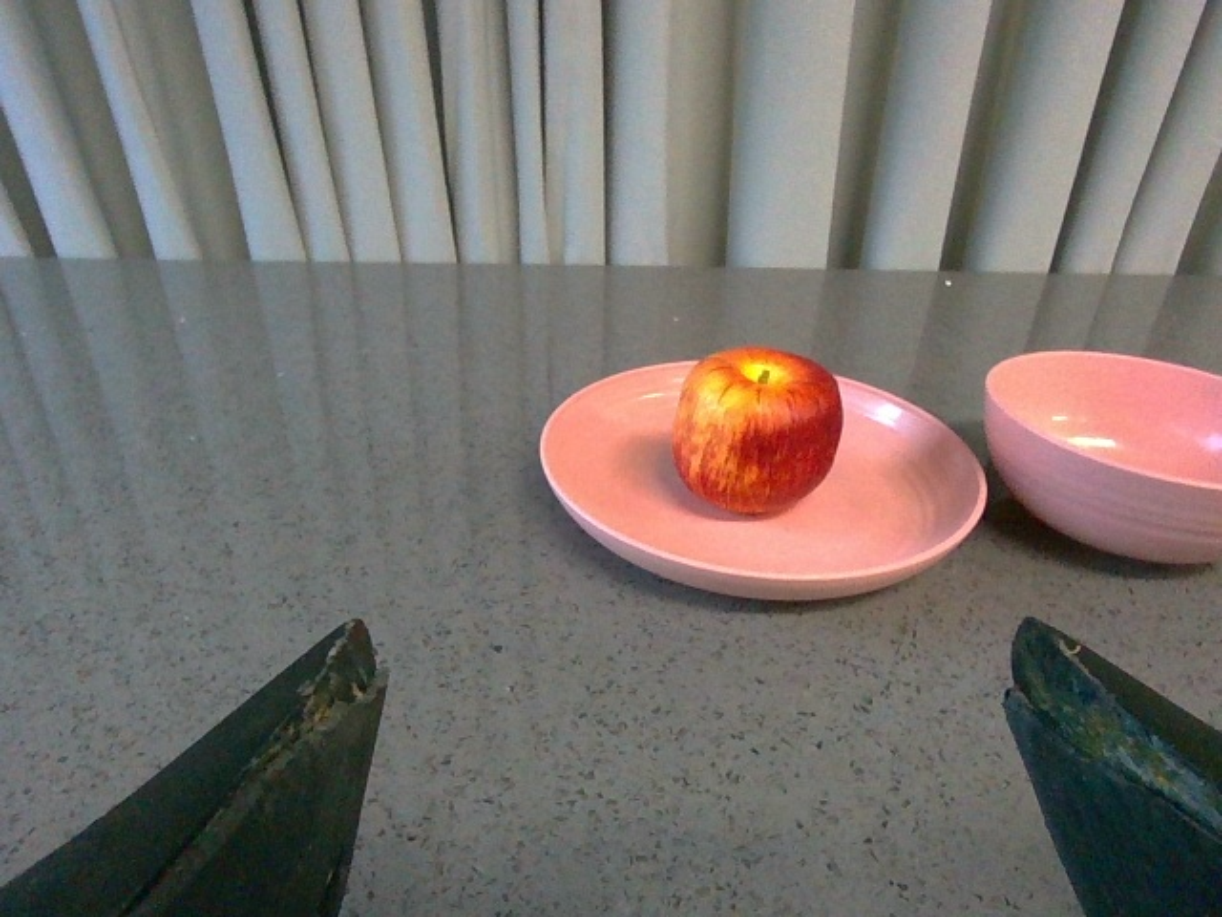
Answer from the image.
Would you mind estimating how wide the apple at 757,426 is?
A: 14 centimeters
B: 31 centimeters
C: 7 centimeters
C

What distance is the plate at 883,518 from the camera at?
A: 33 centimeters
B: 57 centimeters
A

Looking at this photo, what's the depth of the apple at 757,426?
A: 30 centimeters
B: 17 centimeters
C: 10 centimeters
A

